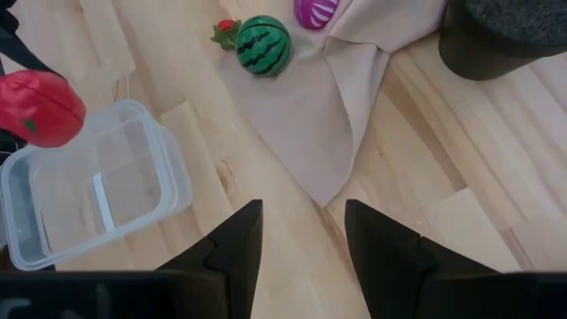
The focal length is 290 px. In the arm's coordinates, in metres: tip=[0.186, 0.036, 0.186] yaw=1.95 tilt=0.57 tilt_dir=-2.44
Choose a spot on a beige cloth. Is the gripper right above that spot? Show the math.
Beige cloth: at (306, 107)
Spot straight below the gripper: (330, 211)
Gap right in the image: about -0.023 m
Gap up in the image: about 0.117 m
Image right, in the arm's axes = (cos(yaw), sin(yaw)) = (cos(1.95), sin(1.95)) = (-0.370, 0.929)
Image up, in the arm's axes = (-sin(yaw), cos(yaw)) = (-0.929, -0.370)
Move = gap right * image right + gap up * image up = -0.023 * (-0.370, 0.929) + 0.117 * (-0.929, -0.370) = (-0.100, -0.065) m
Goal = tip + move = (0.186, 0.036) + (-0.100, -0.065) = (0.086, -0.029) m
Length of the move = sqrt((-0.100)^2 + (-0.065)^2) = 0.119 m
Lined up (within 0.02 m)? 0.119 >= 0.02, so no
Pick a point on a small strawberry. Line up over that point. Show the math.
Small strawberry: at (227, 27)
Spot straight below the gripper: (330, 211)
Gap right in the image: about -0.112 m
Gap up in the image: about 0.213 m
Image right, in the arm's axes = (cos(yaw), sin(yaw)) = (cos(1.95), sin(1.95)) = (-0.370, 0.929)
Image up, in the arm's axes = (-sin(yaw), cos(yaw)) = (-0.929, -0.370)
Move = gap right * image right + gap up * image up = -0.112 * (-0.370, 0.929) + 0.213 * (-0.929, -0.370) = (-0.156, -0.183) m
Goal = tip + move = (0.186, 0.036) + (-0.156, -0.183) = (0.030, -0.147) m
Length of the move = sqrt((-0.156)^2 + (-0.183)^2) = 0.240 m
Lined up to begin with (within 0.02 m)? 0.240 >= 0.02, so no
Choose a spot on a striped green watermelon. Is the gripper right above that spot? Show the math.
Striped green watermelon: at (262, 38)
Spot straight below the gripper: (330, 211)
Gap right in the image: about -0.060 m
Gap up in the image: about 0.174 m
Image right, in the arm's axes = (cos(yaw), sin(yaw)) = (cos(1.95), sin(1.95)) = (-0.370, 0.929)
Image up, in the arm's axes = (-sin(yaw), cos(yaw)) = (-0.929, -0.370)
Move = gap right * image right + gap up * image up = -0.060 * (-0.370, 0.929) + 0.174 * (-0.929, -0.370) = (-0.139, -0.120) m
Goal = tip + move = (0.186, 0.036) + (-0.139, -0.120) = (0.047, -0.084) m
Length of the move = sqrt((-0.139)^2 + (-0.120)^2) = 0.184 m
Lined up (within 0.02 m)? 0.184 >= 0.02, so no
